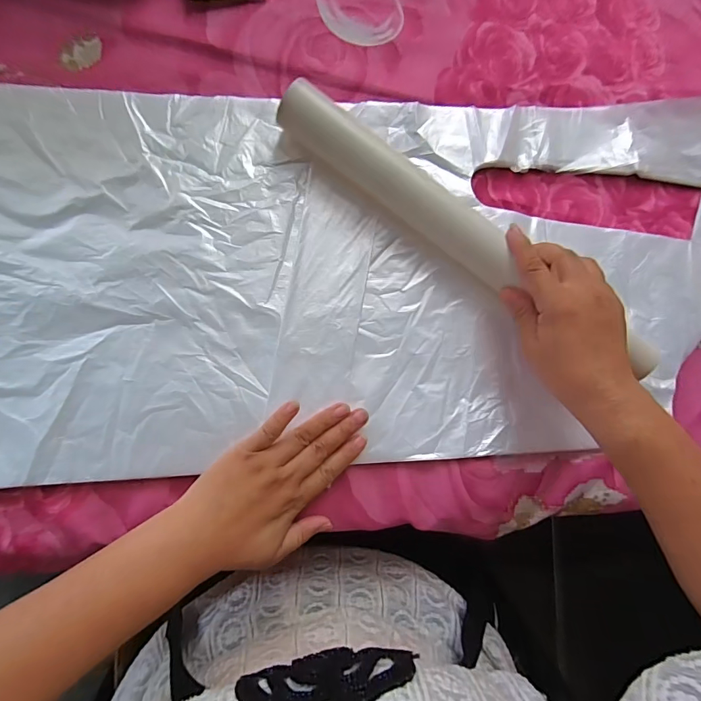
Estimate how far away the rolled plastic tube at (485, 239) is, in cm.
33.6
